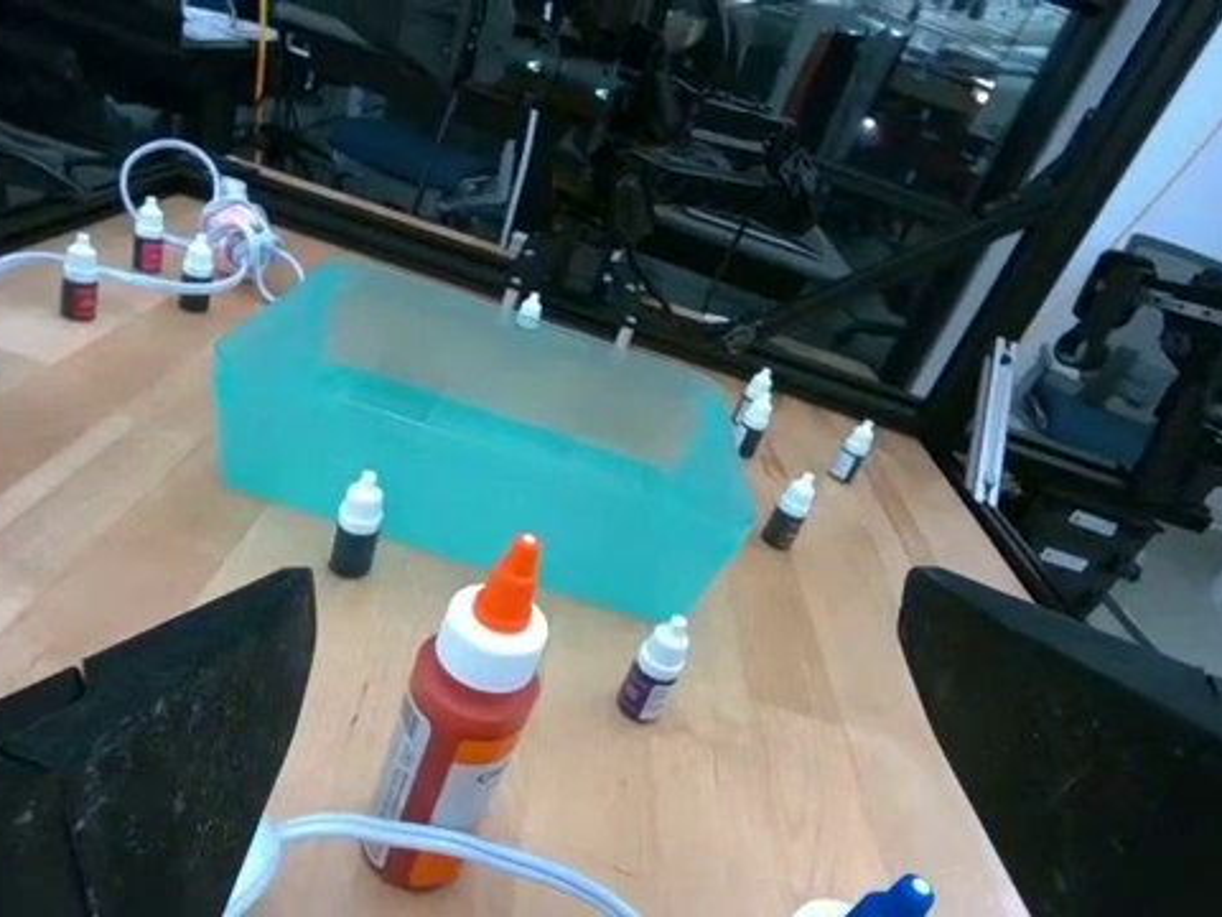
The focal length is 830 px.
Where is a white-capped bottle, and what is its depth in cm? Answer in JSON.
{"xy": [660, 661], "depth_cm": 32.5}
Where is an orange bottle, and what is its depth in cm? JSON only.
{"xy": [472, 686], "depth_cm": 21.0}
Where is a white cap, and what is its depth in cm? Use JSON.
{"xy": [365, 497], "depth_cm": 34.4}
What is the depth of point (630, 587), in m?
0.388
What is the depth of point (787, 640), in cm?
42.0
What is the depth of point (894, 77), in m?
2.671
